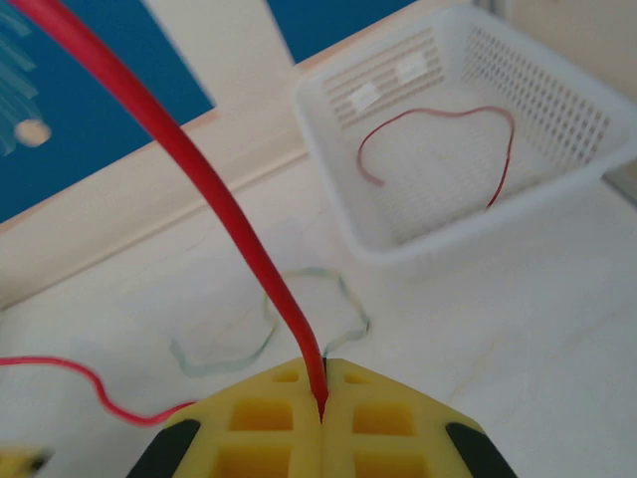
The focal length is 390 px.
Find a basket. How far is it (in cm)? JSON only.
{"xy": [459, 59], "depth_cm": 54.0}
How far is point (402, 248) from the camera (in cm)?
32.4
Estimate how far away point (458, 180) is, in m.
0.47
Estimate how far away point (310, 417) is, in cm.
6.6
